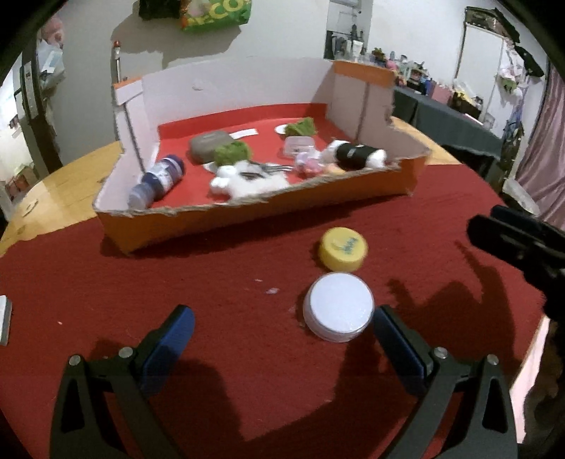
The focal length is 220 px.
**Question:** Checking: how far is the spot at (142, 261) from my camera right now?
1: 7.3 centimetres
2: 4.0 centimetres
3: 13.1 centimetres
4: 23.7 centimetres
**Answer:** 3

**Question:** When you look at this picture and think about how far things are from the camera, which would you say is nearer, the spot at (146, 208) or the spot at (308, 101)?
1: the spot at (308, 101)
2: the spot at (146, 208)
**Answer:** 2

**Question:** In this picture, how far from the camera is the spot at (293, 228)?
1: 33.9 centimetres
2: 15.5 centimetres
**Answer:** 2

**Question:** Does the spot at (201, 67) appear closer to the camera than the spot at (115, 323) in this picture?
1: No
2: Yes
**Answer:** 1

**Question:** Is the camera more than 5 centimetres away from the spot at (304, 407)?
1: Yes
2: No
**Answer:** 1

**Question:** Not the pixel distance, the real one: how far is the spot at (201, 67) from the spot at (115, 323)?
1: 65.6 centimetres
2: 43.8 centimetres
3: 19.5 centimetres
4: 29.2 centimetres
**Answer:** 4

